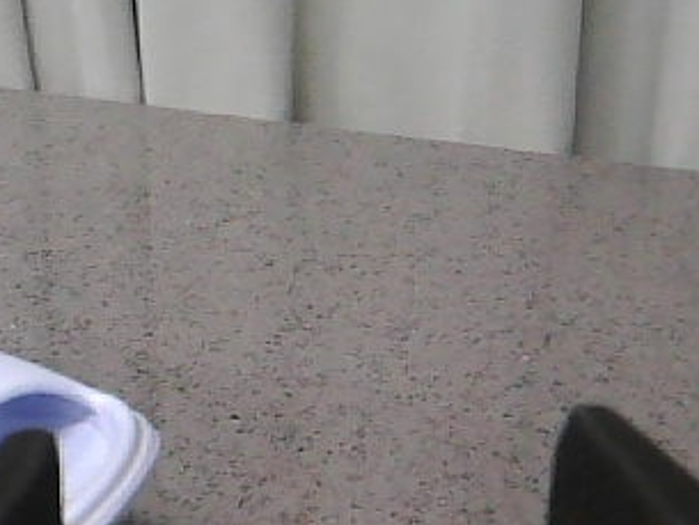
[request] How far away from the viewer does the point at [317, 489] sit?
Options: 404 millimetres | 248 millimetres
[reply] 404 millimetres
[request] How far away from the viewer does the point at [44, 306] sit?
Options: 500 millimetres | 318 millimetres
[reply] 500 millimetres
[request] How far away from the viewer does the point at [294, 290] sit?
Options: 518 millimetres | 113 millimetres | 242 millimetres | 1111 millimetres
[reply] 518 millimetres
